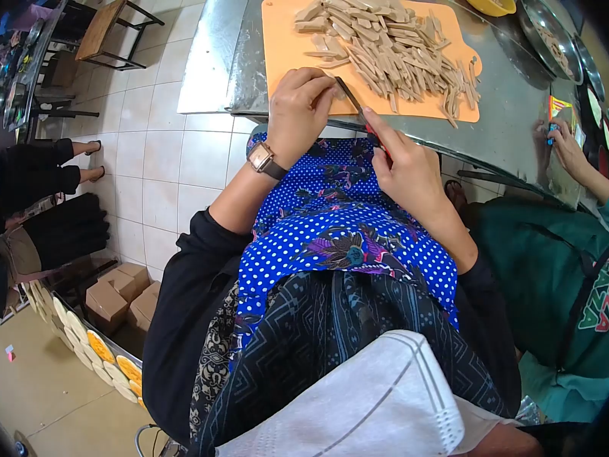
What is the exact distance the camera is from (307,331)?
0.18m

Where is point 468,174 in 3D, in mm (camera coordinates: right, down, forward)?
(836, -270, 950)

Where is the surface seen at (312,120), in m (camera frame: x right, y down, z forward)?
(0.011, -0.128, 0.256)

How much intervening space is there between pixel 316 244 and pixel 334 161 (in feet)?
1.45

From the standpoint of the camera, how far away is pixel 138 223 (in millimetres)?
1267

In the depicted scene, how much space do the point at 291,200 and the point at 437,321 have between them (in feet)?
1.42

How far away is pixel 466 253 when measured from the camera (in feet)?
0.86

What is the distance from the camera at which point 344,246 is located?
204 mm

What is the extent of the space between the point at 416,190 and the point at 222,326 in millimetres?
245

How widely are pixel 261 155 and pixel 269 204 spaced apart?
0.891 ft

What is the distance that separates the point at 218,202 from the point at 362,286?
0.733ft

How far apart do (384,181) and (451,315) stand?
6.74 inches

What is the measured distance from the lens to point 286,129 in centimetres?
25.6

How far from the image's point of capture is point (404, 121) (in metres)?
0.29

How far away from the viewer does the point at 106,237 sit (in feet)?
4.19

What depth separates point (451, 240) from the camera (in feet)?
0.84

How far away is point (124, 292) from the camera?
3.487 feet

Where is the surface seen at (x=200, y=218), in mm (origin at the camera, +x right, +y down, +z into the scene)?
(-151, -14, 318)
